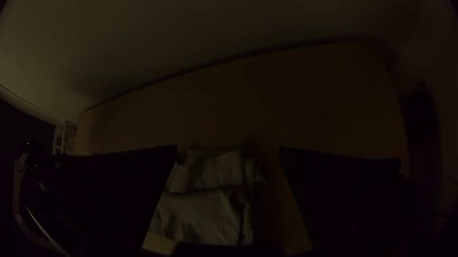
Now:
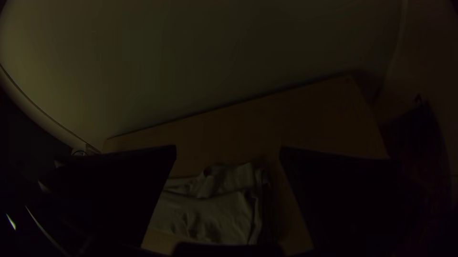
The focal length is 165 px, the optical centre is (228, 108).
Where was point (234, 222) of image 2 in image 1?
[217, 229]
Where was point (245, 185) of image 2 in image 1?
[231, 182]
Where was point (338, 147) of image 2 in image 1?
[357, 136]
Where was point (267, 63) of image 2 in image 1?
[266, 8]
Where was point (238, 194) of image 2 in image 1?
[221, 196]
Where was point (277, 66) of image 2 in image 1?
[280, 14]
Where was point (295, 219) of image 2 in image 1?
[295, 228]
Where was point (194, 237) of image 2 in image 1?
[172, 238]
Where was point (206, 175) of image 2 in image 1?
[179, 165]
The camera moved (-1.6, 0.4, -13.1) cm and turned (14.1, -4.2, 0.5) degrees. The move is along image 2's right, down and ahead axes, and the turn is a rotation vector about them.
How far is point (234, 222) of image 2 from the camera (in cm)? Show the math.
In image 1: (217, 229)
Lens distortion: too large to triangulate
Depth by eye ≈ 30.2 cm
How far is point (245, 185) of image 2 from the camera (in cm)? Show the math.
In image 1: (231, 182)
Lens distortion: too large to triangulate
Depth by eye ≈ 34.0 cm
